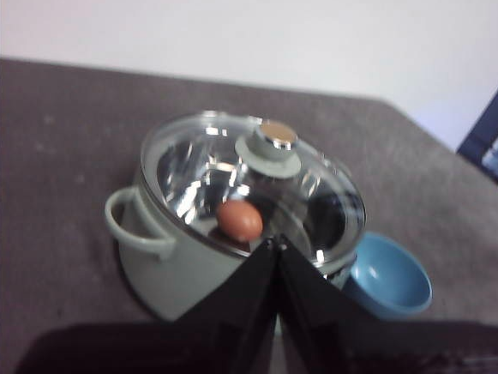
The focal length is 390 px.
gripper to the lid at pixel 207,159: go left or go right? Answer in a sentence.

Horizontally, the lid at pixel 207,159 is offset from the gripper to the left.

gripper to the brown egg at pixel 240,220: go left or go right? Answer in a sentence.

Horizontally, the brown egg at pixel 240,220 is offset from the gripper to the left.

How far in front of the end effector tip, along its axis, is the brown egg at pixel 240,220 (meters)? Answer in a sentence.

Ignoring sideways offset, the brown egg at pixel 240,220 is ahead of the fingertips along the gripper's pointing direction by 0.267 meters.

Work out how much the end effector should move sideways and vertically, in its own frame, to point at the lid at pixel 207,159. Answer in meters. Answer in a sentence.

In the gripper's frame, pointing the fingers straight at the lid at pixel 207,159 calls for a shift of 0.082 meters to the left and 0.081 meters down.

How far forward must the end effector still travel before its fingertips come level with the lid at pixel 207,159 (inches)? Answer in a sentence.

Measured along the approach axis, the fingertips are short of the lid at pixel 207,159 by 12.9 inches.

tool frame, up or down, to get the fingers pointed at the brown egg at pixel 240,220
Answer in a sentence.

In the gripper's own frame, pointing straight at the brown egg at pixel 240,220 requires the gripper to move down.

